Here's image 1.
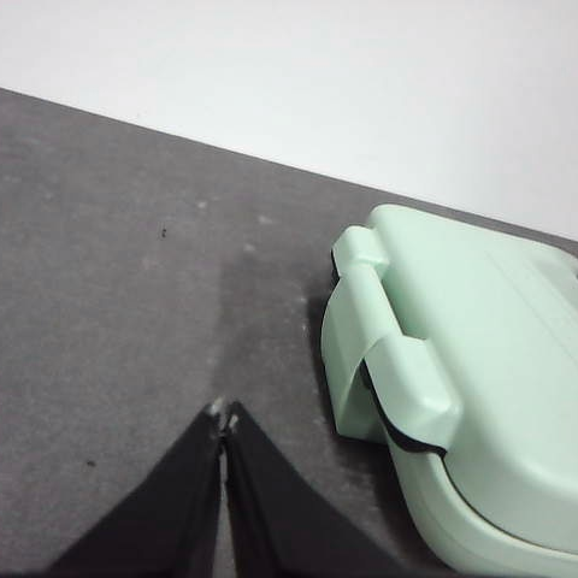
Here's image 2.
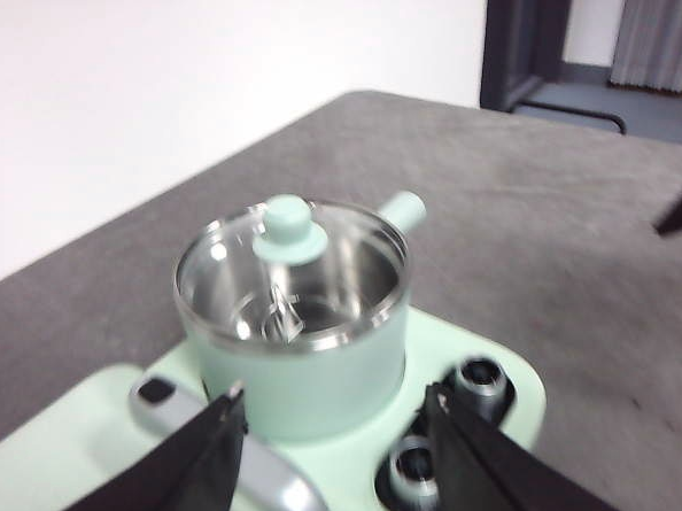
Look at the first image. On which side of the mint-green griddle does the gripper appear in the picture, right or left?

Left.

